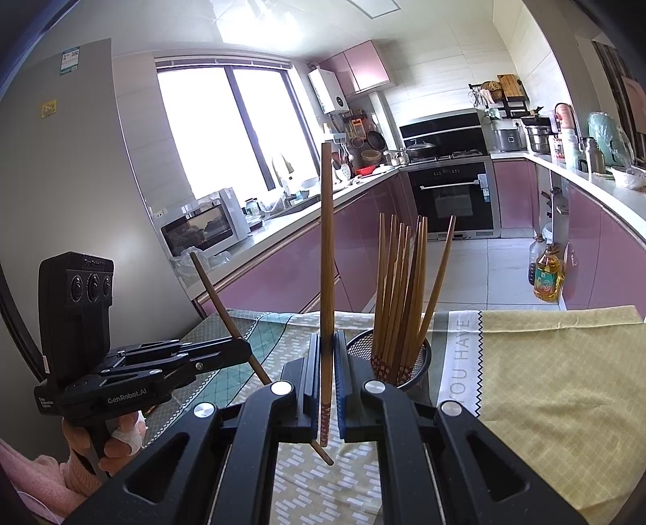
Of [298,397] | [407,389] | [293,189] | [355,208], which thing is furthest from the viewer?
[293,189]

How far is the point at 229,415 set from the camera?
0.231 feet

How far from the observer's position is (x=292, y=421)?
6.7 centimetres

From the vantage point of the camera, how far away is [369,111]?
2.337m

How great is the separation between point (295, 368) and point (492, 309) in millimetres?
1538

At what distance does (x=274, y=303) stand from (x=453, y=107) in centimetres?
257.4

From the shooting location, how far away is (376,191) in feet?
5.748

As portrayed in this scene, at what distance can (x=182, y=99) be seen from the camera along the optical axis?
44.47 inches

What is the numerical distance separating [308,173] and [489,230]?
180.2 cm

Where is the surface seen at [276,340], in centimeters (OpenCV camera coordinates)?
(-9.0, 11.5, 45.1)

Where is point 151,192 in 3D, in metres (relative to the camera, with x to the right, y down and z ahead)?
(-0.907, -0.459, 1.010)

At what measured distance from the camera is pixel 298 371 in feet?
0.292

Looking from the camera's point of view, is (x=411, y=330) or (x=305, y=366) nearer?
(x=305, y=366)

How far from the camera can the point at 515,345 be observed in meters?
0.245

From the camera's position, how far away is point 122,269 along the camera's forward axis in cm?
45.5

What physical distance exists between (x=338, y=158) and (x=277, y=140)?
0.622 metres

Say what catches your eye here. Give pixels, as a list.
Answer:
- tablecloth [557,372]

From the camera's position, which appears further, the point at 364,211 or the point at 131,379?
the point at 364,211
